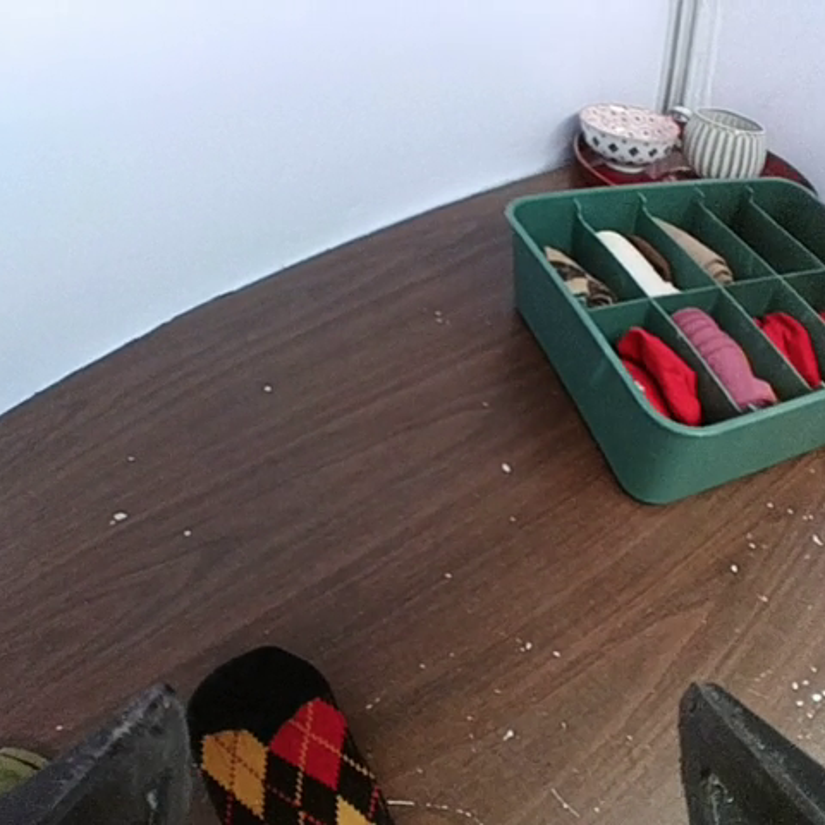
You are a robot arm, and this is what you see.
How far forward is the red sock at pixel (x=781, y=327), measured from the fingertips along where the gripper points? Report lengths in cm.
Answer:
In the pointing direction, the distance still to close between the jaws and the red sock at pixel (x=781, y=327) is 29.2 cm.
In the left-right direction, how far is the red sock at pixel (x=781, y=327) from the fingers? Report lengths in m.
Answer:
Lining my fingers up with the red sock at pixel (x=781, y=327) takes a sideways move of 0.244 m to the right.
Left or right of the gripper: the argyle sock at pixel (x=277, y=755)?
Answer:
To bring the tool in line with the argyle sock at pixel (x=277, y=755), nudge it left.
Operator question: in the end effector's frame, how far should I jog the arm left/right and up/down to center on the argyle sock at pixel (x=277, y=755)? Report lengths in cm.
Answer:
The sideways and vertical offset from the gripper's axis to the argyle sock at pixel (x=277, y=755) is 7.2 cm to the left and 14.9 cm down.
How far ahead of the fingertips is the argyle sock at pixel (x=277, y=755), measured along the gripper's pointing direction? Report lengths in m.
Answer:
The remaining forward travel before the fingers are even with the argyle sock at pixel (x=277, y=755) is 0.084 m.
